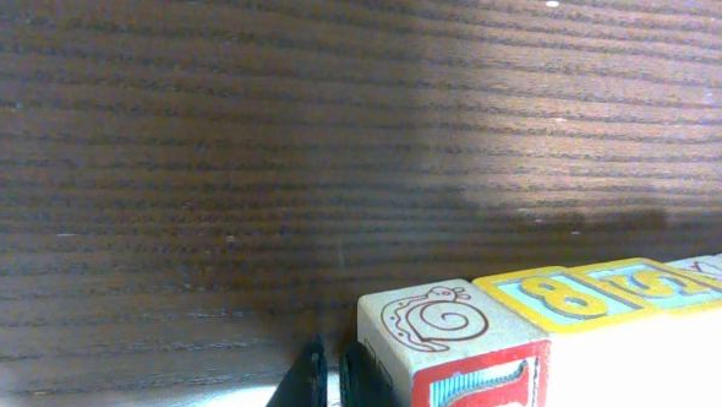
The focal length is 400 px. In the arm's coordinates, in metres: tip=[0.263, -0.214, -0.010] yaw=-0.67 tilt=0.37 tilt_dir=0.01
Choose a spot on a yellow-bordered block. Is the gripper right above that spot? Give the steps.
Yellow-bordered block: at (570, 304)
Where the gripper would land: (327, 359)
Offset right in the picture ≈ 0.050 m
Offset up in the picture ≈ 0.018 m
Picture right, in the arm's axes = (cos(yaw), sin(yaw)) = (cos(-0.67), sin(-0.67)) = (0.784, -0.621)
Picture up, in the arm's axes = (-sin(yaw), cos(yaw)) = (0.621, 0.784)
Move = offset right × picture right + offset up × picture up = 0.050 × (0.784, -0.621) + 0.018 × (0.621, 0.784) = (0.050, -0.017) m
Target = tip + move = (0.263, -0.214) + (0.050, -0.017) = (0.313, -0.231) m
Distance to move = √(0.050² + (-0.017)²) = 0.053 m
Lined up (within 0.02 m)? 0.053 ≥ 0.02, so no
